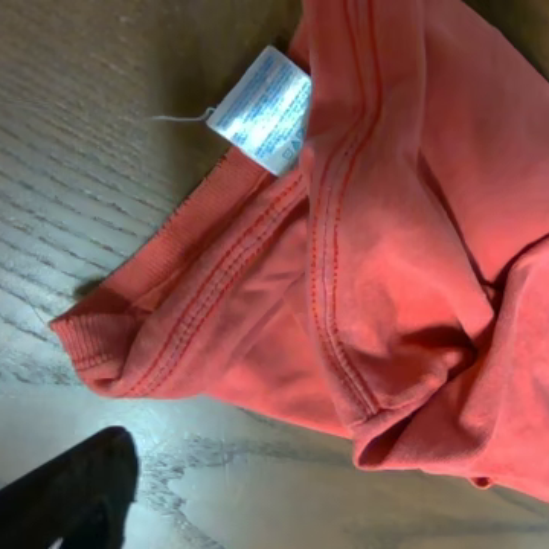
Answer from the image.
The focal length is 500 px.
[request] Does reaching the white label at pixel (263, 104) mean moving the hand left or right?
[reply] left
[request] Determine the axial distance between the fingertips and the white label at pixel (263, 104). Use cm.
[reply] 9.2
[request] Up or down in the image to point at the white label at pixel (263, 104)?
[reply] up
